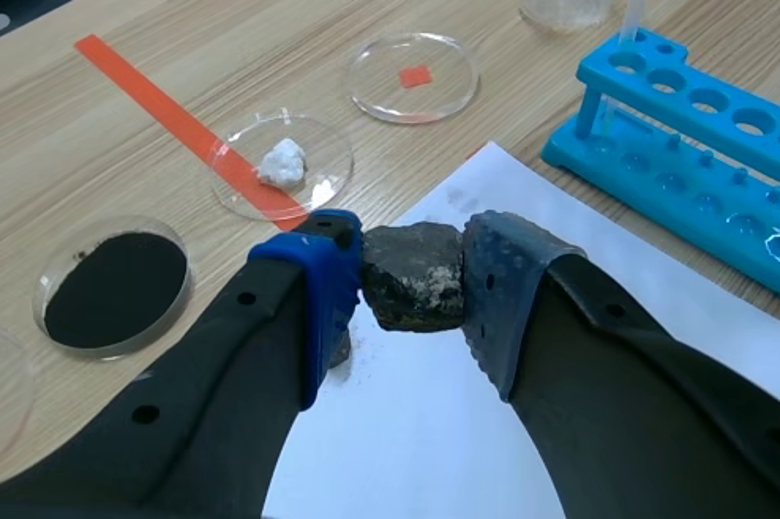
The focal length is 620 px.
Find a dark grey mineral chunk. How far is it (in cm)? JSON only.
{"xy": [411, 276], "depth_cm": 14.3}
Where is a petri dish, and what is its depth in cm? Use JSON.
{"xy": [411, 79], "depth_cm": 42.9}
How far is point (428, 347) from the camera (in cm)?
30.8
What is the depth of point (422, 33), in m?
0.46
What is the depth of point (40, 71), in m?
0.47
